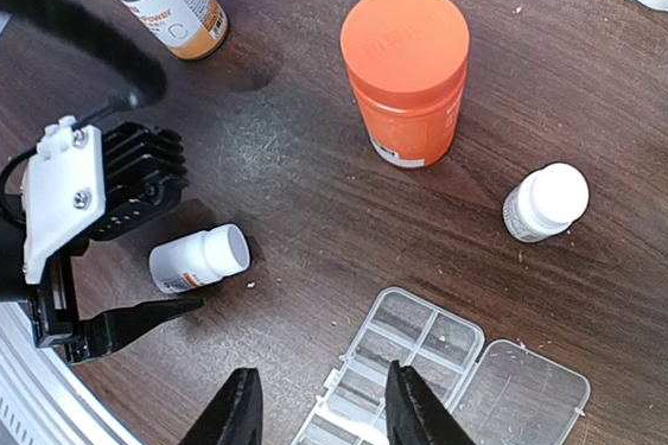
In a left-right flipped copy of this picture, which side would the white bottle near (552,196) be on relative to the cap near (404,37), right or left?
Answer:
left
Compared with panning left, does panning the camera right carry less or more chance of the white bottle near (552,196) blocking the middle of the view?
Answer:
more
